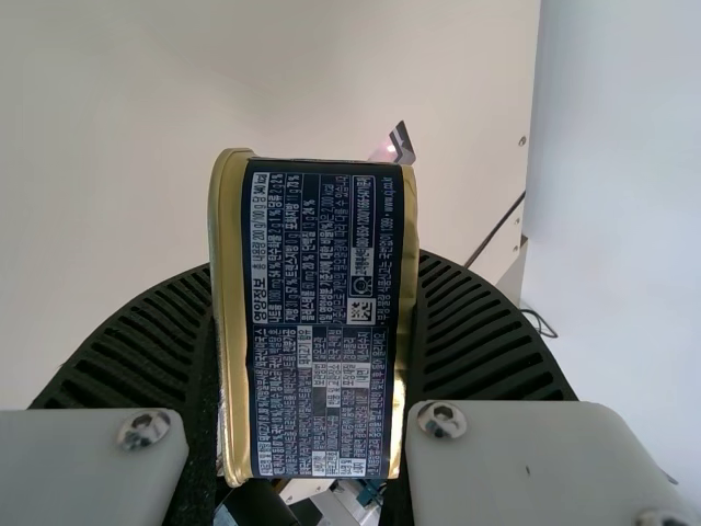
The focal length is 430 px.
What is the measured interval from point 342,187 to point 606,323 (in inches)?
45.47

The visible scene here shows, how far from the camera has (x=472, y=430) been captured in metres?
0.065

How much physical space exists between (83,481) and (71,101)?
0.178m

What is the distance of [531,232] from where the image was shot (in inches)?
36.97

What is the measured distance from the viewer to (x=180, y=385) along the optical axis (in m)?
0.083

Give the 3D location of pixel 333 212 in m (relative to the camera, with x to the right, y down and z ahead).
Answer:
(-0.004, -0.010, 0.099)

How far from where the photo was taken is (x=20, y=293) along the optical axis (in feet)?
0.692

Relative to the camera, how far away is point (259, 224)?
9.8cm

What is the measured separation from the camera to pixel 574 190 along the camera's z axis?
723 millimetres

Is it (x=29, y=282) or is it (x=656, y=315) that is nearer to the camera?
(x=29, y=282)

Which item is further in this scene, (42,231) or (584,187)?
(584,187)

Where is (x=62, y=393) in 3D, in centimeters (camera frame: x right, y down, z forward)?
(-5.3, 2.5, 7.8)

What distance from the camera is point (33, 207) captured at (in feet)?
0.636

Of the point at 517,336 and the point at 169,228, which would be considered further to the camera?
the point at 169,228

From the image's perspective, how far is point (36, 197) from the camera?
0.192 metres

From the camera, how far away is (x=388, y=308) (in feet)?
0.340

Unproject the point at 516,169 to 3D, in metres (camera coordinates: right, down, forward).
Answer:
(0.252, -0.132, 0.646)

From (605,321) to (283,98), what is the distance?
3.475 feet

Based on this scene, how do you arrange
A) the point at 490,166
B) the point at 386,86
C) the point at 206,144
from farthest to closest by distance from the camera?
the point at 490,166
the point at 386,86
the point at 206,144

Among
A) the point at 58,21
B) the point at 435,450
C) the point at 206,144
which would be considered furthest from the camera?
the point at 206,144

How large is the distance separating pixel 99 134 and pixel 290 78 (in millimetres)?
113

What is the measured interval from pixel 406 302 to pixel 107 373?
66 mm
